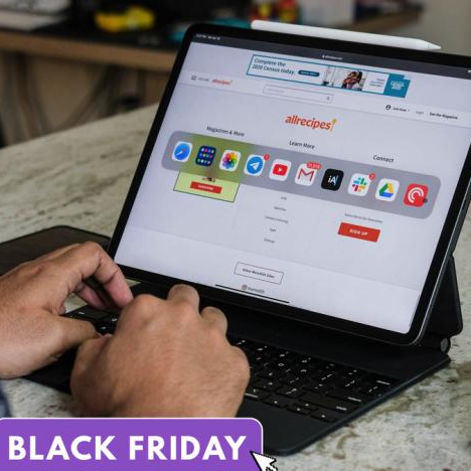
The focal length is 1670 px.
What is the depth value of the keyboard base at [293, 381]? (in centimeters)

Approximately 123.7 cm

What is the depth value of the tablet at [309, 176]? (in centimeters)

Approximately 133.9 cm

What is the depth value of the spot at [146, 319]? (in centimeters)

Approximately 118.5 cm

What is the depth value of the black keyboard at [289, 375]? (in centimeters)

Approximately 124.8 cm

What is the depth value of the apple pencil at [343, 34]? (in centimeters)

Approximately 134.7 cm

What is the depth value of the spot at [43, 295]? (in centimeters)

Approximately 130.3 cm

